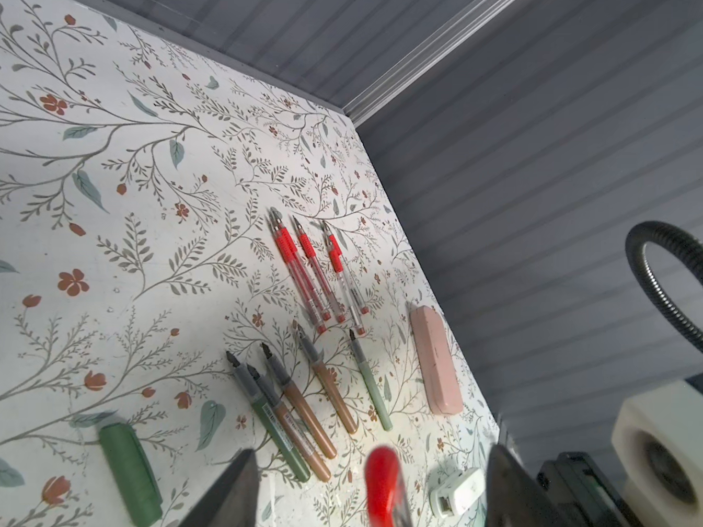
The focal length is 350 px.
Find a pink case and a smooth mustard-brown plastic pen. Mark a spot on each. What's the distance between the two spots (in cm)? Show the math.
Pink case: at (445, 398), depth ≈ 52.9 cm
Smooth mustard-brown plastic pen: at (291, 391), depth ≈ 32.1 cm
Gap in the image plane ≈ 20.1 cm
Depth gap = 52.9 - 32.1 = 20.8 cm
Distance = √(gap in the image plane² + depth gap²) = √(20.1² + 20.8²) = 28.9 cm
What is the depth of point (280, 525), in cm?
27.0
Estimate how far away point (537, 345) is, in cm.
74.2
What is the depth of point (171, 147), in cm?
33.0
